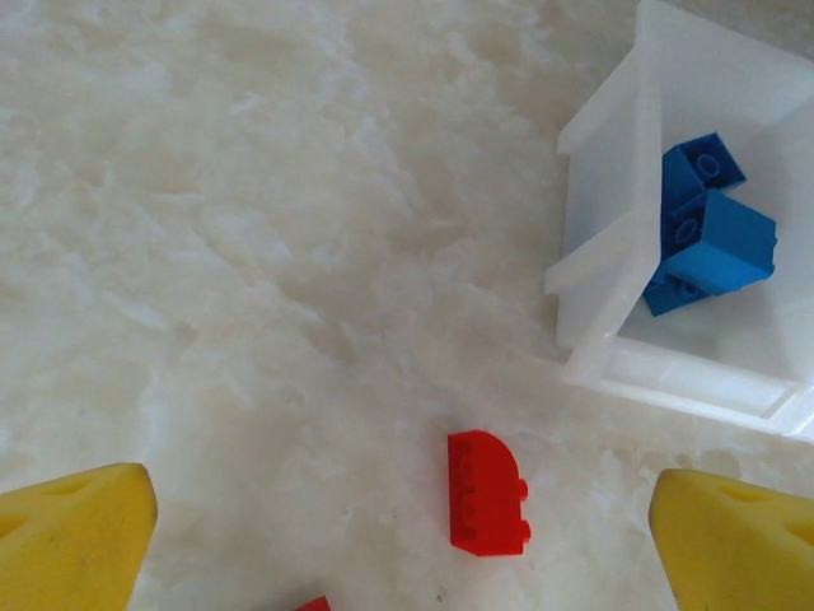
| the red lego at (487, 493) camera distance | 19.7cm |
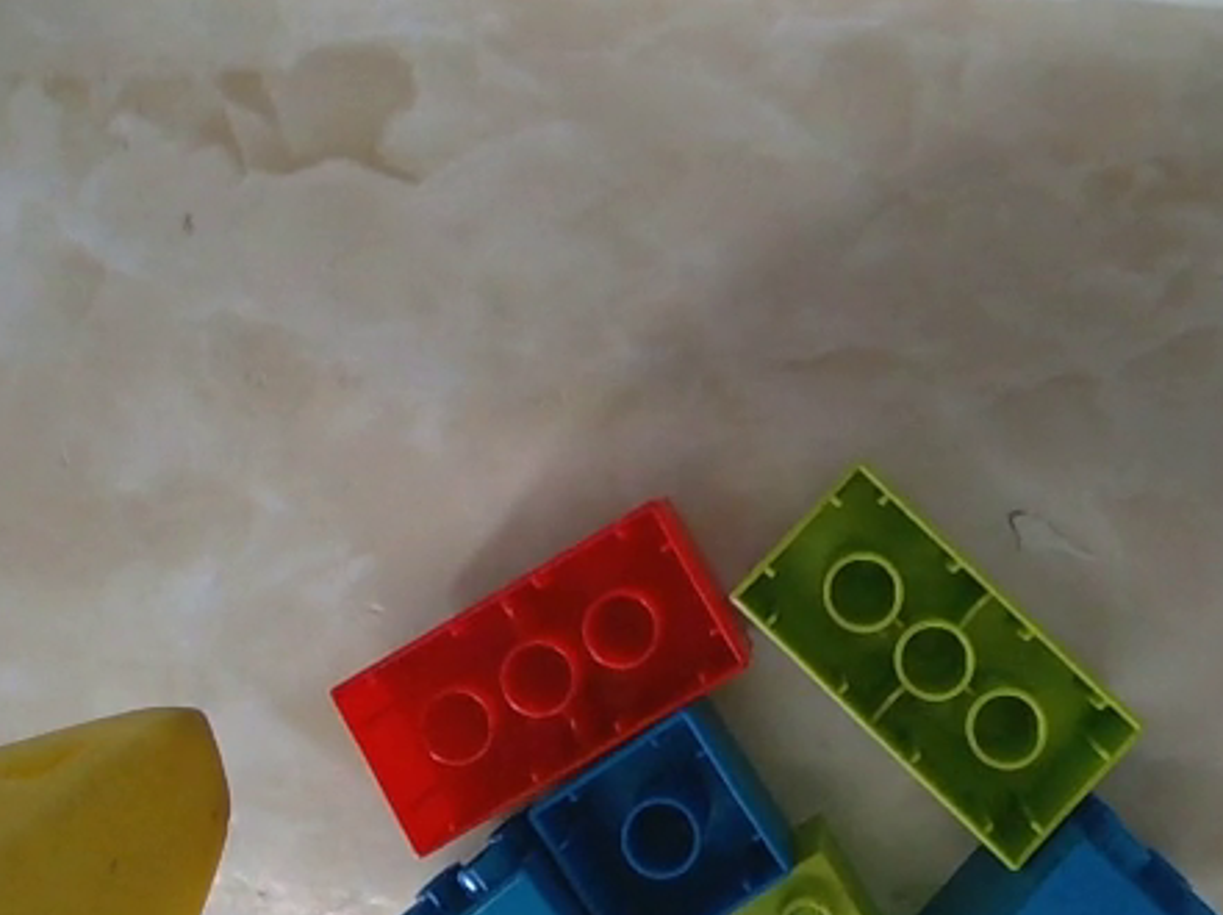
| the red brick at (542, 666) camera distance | 18.4cm |
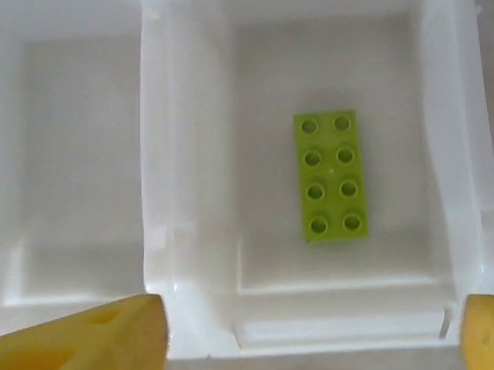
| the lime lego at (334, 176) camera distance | 22.3cm |
